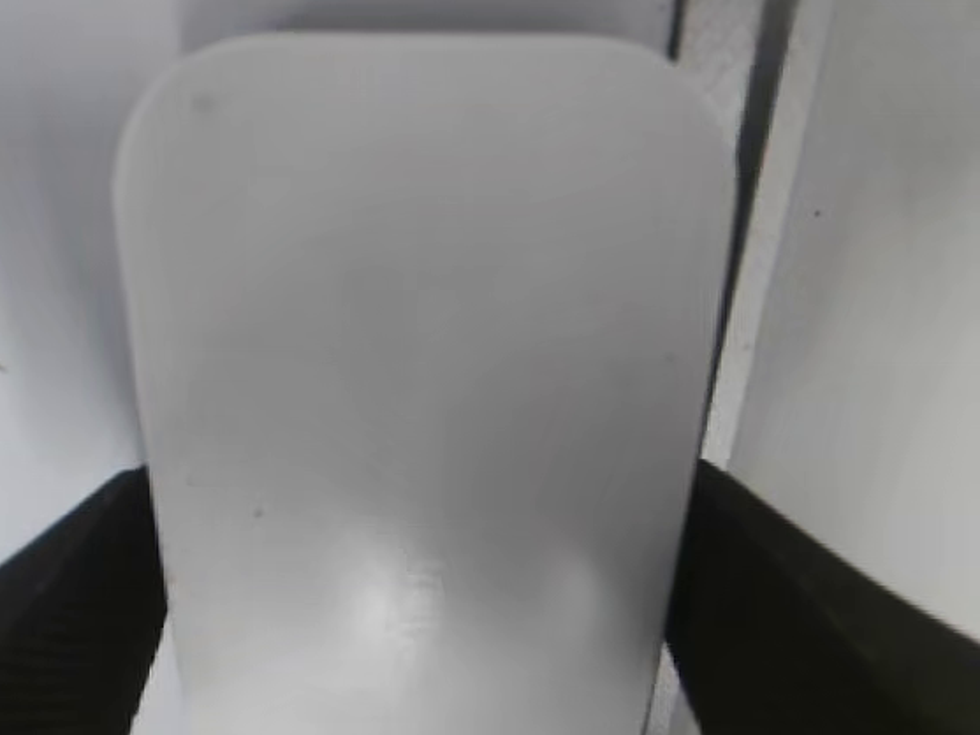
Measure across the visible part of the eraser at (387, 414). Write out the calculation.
Real size ≈ 6.4 cm
Opposite edges: (141, 414), (702, 414)
Size in the image = 702 − 141 = 561 px
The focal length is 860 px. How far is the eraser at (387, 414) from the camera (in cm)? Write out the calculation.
Depth = focal length × real size ÷ size in the image = 860 × 6.4 ÷ 561 = 9.8 cm
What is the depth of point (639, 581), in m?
0.11
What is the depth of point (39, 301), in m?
0.12
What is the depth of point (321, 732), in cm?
11.9
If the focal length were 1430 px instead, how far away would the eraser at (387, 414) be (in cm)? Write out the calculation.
Depth = focal length × real size ÷ size in the image = 1430 × 6.4 ÷ 561 = 16.3 cm
